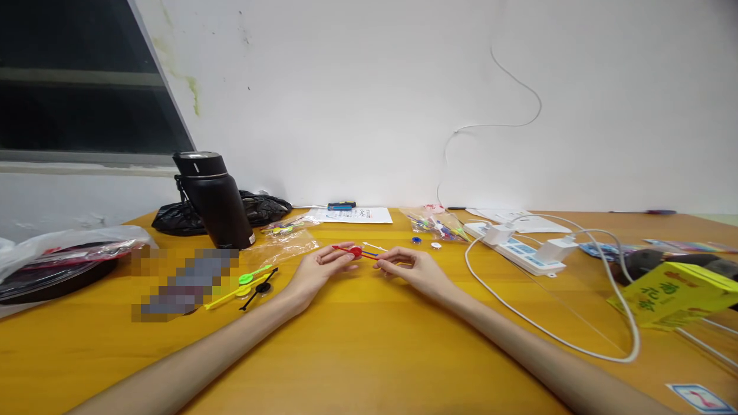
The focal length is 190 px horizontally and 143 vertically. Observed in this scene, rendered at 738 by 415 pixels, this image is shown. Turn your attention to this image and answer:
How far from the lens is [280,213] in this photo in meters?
0.55

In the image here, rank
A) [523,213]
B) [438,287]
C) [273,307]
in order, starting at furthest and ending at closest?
[523,213], [438,287], [273,307]

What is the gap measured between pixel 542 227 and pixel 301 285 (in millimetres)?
749

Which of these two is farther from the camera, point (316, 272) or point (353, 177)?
point (353, 177)

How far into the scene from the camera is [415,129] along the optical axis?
57.1 cm

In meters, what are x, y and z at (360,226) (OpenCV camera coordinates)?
(-0.030, 0.078, 0.566)

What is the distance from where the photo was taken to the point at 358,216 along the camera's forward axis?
0.61 m

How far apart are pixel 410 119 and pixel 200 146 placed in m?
0.64

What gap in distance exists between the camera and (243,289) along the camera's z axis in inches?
11.61

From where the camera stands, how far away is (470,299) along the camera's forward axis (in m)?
0.27

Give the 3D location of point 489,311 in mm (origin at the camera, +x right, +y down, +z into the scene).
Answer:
(155, 180, 255)

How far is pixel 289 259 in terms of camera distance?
1.226 ft

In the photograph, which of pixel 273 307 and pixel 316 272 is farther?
pixel 316 272

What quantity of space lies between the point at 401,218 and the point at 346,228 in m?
0.18

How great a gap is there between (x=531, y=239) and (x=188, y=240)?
2.900ft

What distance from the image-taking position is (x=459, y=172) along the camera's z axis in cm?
64.9

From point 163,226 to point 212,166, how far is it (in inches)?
12.74

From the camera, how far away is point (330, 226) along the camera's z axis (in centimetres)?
55.1

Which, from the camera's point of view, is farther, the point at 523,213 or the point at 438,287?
the point at 523,213

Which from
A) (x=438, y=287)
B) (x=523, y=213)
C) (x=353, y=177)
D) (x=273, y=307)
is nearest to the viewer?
(x=273, y=307)

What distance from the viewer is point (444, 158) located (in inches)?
24.26

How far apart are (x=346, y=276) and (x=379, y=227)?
0.24 m

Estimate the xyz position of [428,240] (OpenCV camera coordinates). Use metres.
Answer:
(0.153, 0.118, 0.503)
